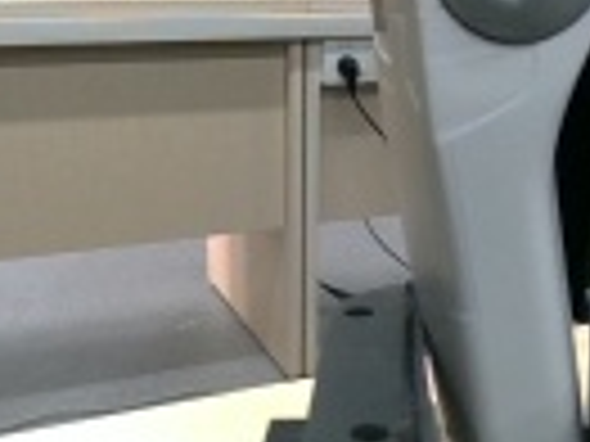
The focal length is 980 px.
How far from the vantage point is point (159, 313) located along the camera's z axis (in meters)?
2.296

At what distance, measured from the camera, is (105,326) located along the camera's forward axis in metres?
2.229

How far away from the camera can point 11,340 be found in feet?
7.100

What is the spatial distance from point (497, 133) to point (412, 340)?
25mm

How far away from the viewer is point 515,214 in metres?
0.079

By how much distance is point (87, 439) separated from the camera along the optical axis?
55.5 cm

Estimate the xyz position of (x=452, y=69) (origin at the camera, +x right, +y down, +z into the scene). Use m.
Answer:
(0.012, -0.011, 0.075)

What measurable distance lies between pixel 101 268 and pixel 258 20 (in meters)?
1.069

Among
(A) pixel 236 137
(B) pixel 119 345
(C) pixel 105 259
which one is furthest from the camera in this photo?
(C) pixel 105 259

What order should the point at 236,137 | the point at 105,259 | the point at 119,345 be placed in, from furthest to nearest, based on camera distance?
the point at 105,259
the point at 119,345
the point at 236,137

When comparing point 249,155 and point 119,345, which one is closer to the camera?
point 249,155

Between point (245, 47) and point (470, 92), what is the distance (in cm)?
167.0

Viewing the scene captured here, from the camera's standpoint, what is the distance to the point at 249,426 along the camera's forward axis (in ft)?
1.853

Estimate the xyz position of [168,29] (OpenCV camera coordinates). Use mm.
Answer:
(-195, -304, 1640)

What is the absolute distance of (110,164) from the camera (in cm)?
171.8

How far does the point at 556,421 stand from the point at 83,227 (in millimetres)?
1704

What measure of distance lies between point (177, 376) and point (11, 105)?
0.652m

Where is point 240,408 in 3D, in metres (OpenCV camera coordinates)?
(-0.031, 0.112, 0.588)

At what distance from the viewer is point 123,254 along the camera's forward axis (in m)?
2.639

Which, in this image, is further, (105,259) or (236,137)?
(105,259)

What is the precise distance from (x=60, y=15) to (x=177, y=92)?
226 mm

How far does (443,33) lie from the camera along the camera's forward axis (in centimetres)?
7.4
